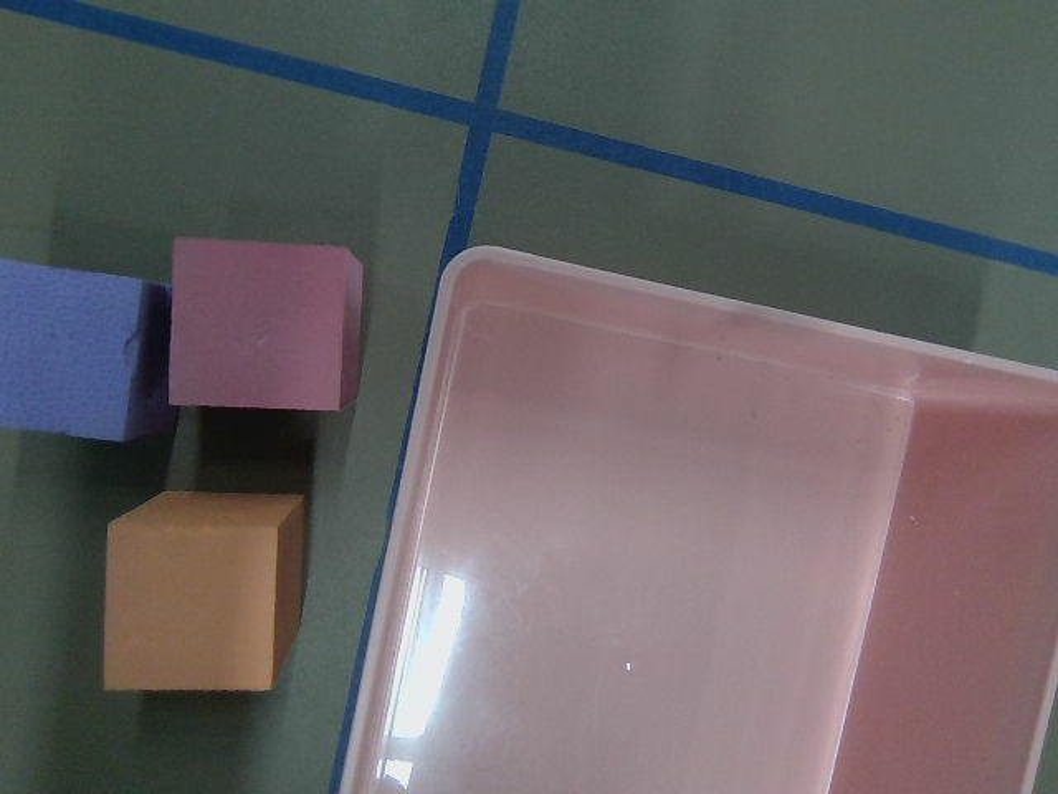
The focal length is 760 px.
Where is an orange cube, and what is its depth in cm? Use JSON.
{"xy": [204, 566], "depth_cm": 28.0}
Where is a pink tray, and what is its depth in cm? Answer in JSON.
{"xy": [721, 546], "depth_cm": 36.0}
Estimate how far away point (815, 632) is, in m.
0.369
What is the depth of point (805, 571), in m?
0.366
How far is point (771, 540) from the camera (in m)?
0.363
